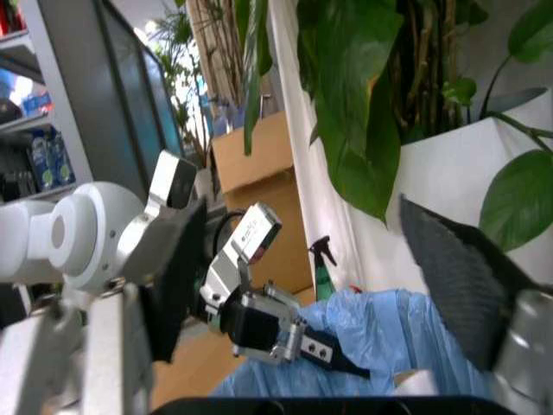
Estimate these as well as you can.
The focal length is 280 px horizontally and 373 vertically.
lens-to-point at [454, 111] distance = 44 cm.
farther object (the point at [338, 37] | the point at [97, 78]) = The point at [97, 78].
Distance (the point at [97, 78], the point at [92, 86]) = 10 cm.
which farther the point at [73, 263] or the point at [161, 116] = The point at [161, 116].
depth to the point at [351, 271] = 91 cm.
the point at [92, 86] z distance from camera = 126 cm.
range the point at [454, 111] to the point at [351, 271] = 55 cm.
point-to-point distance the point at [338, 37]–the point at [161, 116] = 266 cm.
